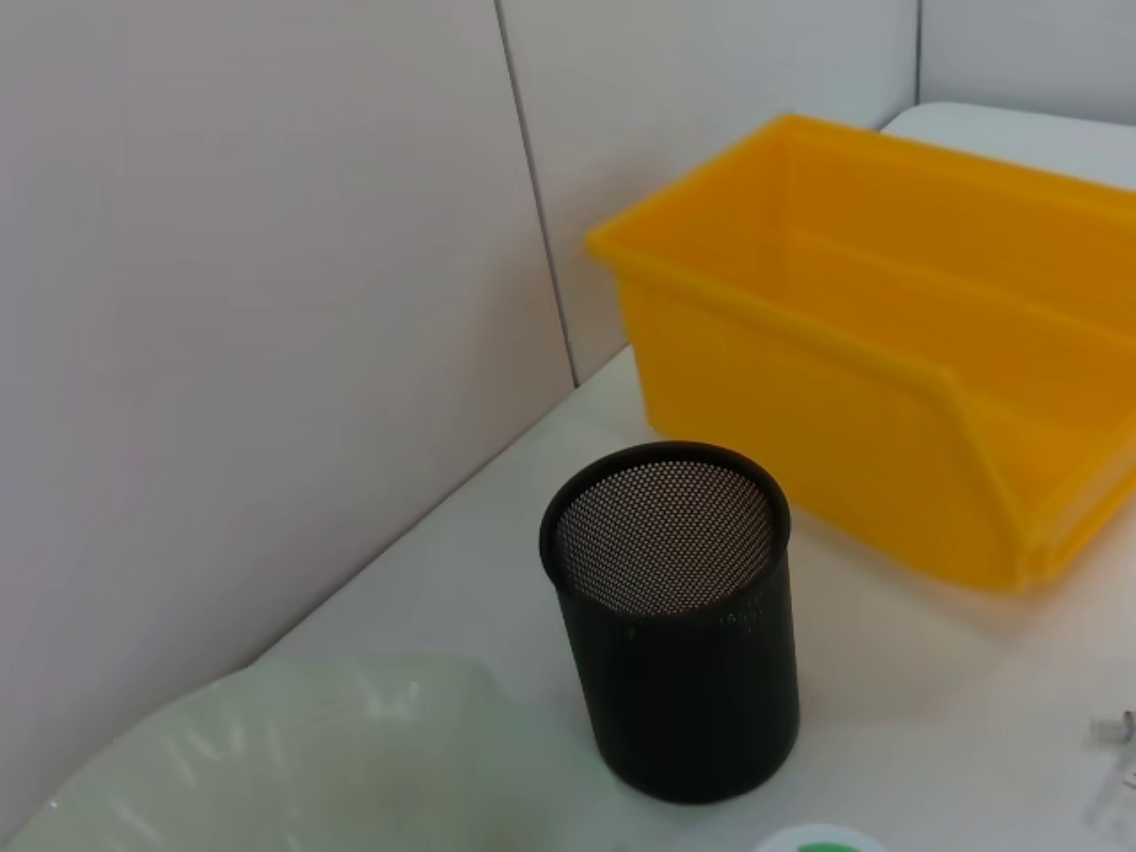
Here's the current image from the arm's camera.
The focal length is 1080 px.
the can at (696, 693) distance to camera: 349 mm
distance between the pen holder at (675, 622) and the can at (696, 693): 36 mm
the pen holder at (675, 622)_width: 74 mm
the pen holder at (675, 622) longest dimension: 127 mm
